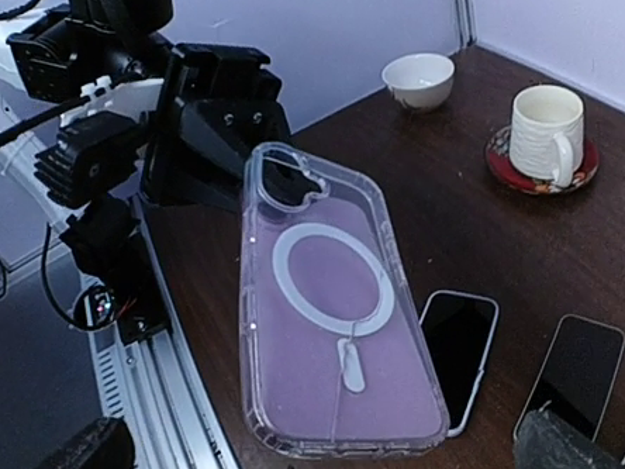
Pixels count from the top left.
Horizontally speaking, would a leftward step take the gripper toward the phone at pixel (573,385)? True or false?
Answer:
false
If we drive the gripper forward 20 millimetres, do the fingertips go past the point where they'd be even with the case at pixel (339,382)? True or false?
Answer:
false
In the picture, would the case at pixel (339,382) be moved right or left to get to the phone at pixel (573,385)?
Answer:
right
Is the phone at pixel (573,385) a place that the case at pixel (339,382) reaches by moving closer to the camera or farther from the camera?
Answer:
farther
